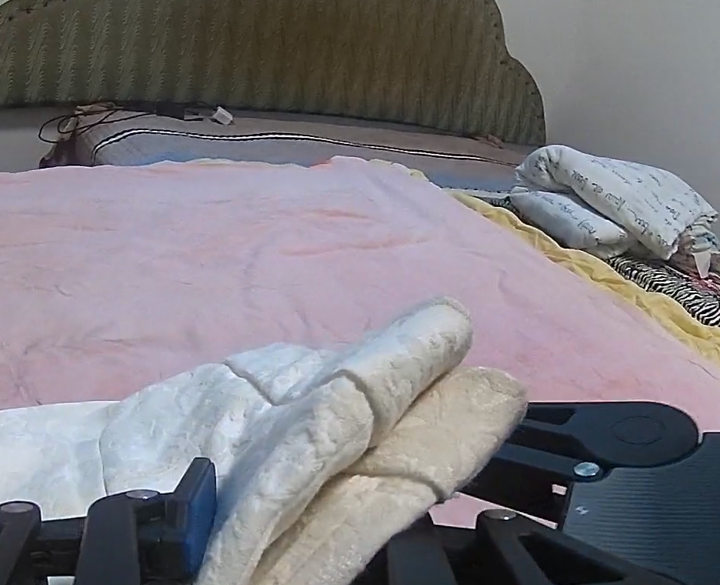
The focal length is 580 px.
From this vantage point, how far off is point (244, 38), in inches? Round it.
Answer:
58 in
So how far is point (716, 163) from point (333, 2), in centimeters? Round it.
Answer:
138 cm
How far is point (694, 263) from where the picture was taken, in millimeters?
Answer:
1017 mm
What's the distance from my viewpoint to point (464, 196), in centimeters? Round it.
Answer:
98 cm
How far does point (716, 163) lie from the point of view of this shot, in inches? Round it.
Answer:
67 in
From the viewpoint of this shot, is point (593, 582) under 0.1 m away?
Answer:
Yes
